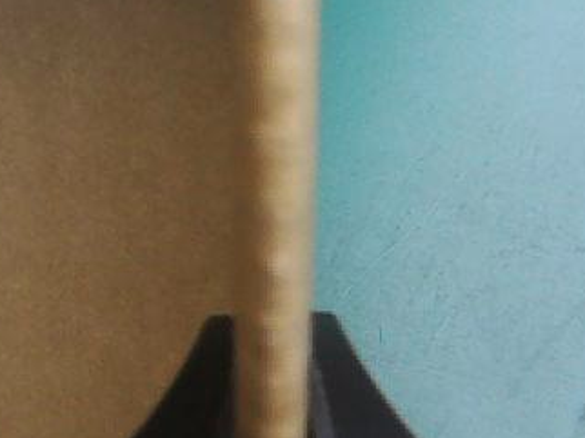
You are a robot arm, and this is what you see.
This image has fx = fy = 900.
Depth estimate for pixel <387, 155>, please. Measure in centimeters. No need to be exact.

It's 47 cm away.

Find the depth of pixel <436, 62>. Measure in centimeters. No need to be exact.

49 cm.

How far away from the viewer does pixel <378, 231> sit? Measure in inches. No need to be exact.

Approximately 18 in.

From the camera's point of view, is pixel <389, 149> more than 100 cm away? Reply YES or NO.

NO

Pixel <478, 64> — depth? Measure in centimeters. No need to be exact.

Roughly 49 cm from the viewpoint.

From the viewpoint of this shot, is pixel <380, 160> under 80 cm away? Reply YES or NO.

YES

